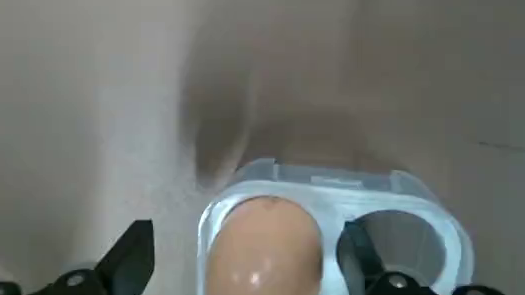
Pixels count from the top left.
(1) Estimate how far the egg sits to the left or right of the gripper tips. Tell me briefly.
Solution: Maybe 6 millimeters right.
